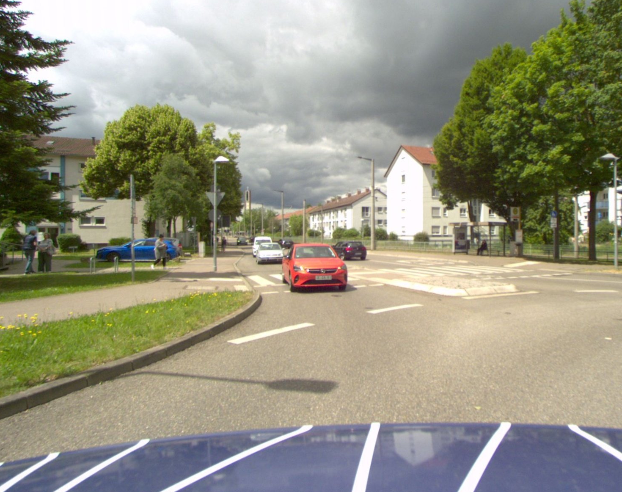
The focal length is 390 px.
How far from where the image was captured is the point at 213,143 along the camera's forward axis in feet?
179

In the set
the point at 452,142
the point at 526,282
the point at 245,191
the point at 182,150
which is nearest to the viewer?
the point at 526,282

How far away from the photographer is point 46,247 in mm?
18351

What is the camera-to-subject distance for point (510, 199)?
24566 millimetres

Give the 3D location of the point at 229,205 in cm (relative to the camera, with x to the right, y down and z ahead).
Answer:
(-1031, -553, 5479)

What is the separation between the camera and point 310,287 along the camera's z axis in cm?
1118

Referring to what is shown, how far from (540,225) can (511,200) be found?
43.2 ft

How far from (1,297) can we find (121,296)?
287 cm

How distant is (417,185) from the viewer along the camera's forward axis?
179ft

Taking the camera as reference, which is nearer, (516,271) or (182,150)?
(516,271)

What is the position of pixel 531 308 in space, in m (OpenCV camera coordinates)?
(5.07, 1.43, 8.12)

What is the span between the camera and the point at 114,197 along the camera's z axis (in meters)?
37.2

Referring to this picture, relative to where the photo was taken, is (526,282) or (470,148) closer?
(526,282)

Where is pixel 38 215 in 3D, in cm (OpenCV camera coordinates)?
(-780, -93, 1295)

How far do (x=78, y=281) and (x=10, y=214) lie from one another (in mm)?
3818

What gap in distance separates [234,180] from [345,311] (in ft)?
172

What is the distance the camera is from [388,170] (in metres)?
64.5

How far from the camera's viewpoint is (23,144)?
14.3 meters

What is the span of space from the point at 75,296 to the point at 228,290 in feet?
12.7

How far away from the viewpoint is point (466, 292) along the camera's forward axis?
9.69 meters

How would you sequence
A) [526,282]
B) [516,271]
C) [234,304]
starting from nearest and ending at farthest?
1. [234,304]
2. [526,282]
3. [516,271]

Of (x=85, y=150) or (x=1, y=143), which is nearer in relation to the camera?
(x=1, y=143)

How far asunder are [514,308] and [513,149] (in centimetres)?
1460
